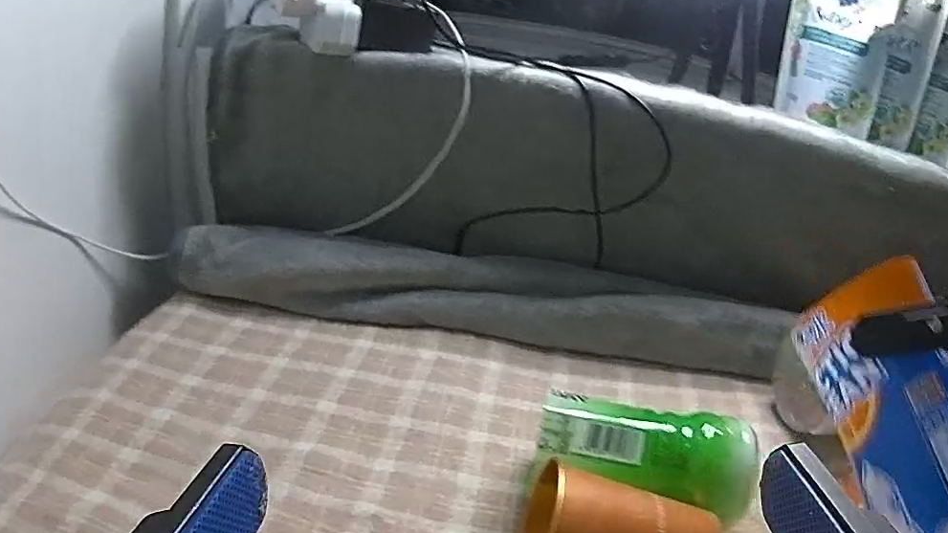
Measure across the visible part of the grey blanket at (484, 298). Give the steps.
Real size ≈ 5.8 cm
Edges: (479, 335), (490, 259)
Size in the image = √((490 − 479)² + (335 − 259)²) = 77 px
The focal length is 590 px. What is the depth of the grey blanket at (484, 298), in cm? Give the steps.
Depth = focal length × real size / size in the image = 590 × 5.8 / 77 = 44.4 cm
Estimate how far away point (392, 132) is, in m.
0.428
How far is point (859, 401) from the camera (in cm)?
20.0
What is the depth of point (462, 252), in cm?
46.5
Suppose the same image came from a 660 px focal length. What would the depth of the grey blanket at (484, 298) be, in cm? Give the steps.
Depth = focal length × real size / size in the image = 660 × 5.8 / 77 = 49.7 cm
